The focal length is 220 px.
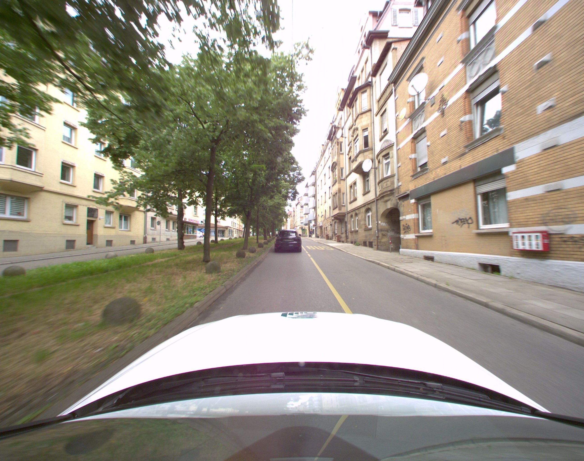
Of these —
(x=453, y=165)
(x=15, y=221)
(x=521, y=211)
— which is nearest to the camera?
(x=521, y=211)

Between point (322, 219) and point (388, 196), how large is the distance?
3017 cm

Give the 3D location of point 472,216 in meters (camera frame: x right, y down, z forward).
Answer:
(6.55, -0.47, 8.12)

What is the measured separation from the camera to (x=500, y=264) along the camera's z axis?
684cm

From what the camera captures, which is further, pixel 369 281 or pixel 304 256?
pixel 304 256

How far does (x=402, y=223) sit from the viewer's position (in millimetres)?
13068

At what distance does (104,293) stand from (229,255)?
697cm

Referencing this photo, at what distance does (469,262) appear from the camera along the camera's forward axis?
802 centimetres

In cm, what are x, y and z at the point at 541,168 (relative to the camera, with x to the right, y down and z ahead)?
(645, -158, 573)

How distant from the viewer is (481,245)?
25.4 feet

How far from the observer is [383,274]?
7694mm

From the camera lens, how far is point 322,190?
4259 centimetres

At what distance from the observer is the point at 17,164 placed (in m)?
14.1

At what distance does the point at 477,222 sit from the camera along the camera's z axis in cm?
796

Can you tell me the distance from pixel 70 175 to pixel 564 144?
1138 inches

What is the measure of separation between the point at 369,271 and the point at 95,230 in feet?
82.4

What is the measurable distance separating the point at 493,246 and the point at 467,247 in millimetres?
1064

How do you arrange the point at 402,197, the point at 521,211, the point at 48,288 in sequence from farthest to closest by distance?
the point at 402,197, the point at 521,211, the point at 48,288

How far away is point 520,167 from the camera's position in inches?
246

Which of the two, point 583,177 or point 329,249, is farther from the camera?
point 329,249

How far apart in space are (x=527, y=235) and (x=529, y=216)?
547mm

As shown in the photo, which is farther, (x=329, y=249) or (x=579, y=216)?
(x=329, y=249)

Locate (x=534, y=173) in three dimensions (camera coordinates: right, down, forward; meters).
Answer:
(6.45, -1.49, 5.90)
